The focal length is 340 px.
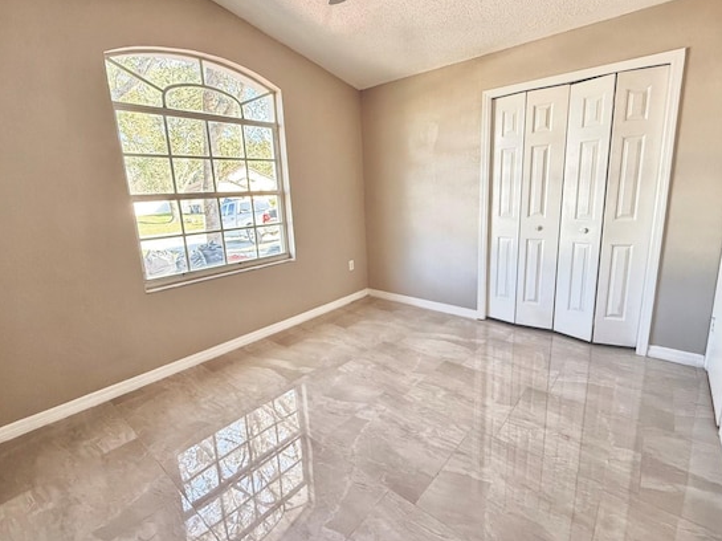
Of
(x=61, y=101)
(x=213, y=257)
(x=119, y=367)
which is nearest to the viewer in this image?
(x=61, y=101)

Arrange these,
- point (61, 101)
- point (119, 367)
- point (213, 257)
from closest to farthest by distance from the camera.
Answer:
point (61, 101) → point (119, 367) → point (213, 257)

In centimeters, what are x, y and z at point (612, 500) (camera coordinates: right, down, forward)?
(108, 98, 149)

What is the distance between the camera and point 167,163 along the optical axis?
2.56 meters

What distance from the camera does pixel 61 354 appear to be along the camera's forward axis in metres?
2.21

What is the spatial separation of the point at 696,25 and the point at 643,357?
2.26 m

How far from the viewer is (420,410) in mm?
2143

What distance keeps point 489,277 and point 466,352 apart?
886 mm

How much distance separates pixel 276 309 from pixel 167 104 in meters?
1.91

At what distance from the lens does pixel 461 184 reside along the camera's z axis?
333 cm

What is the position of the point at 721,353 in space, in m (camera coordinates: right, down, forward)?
(2.09, 0.48, 1.99)

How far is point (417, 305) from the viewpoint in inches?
155

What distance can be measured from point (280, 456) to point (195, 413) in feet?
2.45

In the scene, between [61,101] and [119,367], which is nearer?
[61,101]

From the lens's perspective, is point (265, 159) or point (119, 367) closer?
point (119, 367)

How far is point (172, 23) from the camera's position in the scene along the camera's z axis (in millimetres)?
2423

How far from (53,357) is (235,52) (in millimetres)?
2544

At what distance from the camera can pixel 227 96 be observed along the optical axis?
2.84m

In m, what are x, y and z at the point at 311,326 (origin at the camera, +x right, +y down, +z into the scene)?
(-0.49, 0.56, 3.49)

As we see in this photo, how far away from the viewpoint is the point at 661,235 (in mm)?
2400

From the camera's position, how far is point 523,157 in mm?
2913

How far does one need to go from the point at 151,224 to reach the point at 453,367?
8.10 feet
